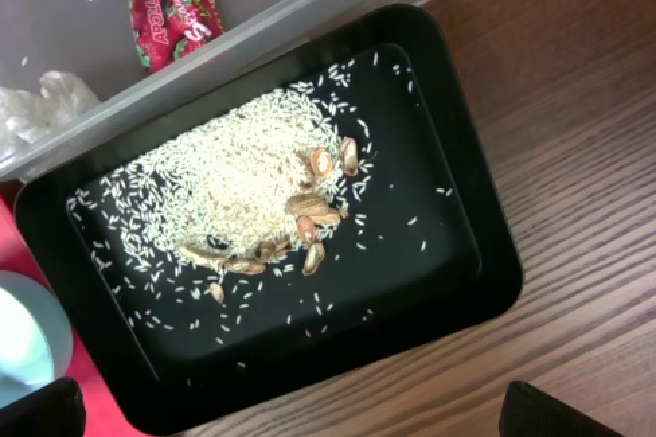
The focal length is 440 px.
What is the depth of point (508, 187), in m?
0.28
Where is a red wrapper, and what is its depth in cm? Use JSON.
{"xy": [175, 24], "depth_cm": 25.9}
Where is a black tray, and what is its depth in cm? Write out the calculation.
Location: (410, 295)
Edges: (79, 334), (478, 143)
Span in pixels = sqrt((478 - 79)**2 + (334 - 143)**2) = 442 px
True span ~ 27.2 cm
Distance from the camera = focal length * true span / span in pixels = 440 * 27.2 / 442 = 27.1 cm
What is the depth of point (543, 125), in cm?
27.1
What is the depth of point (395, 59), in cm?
26.5
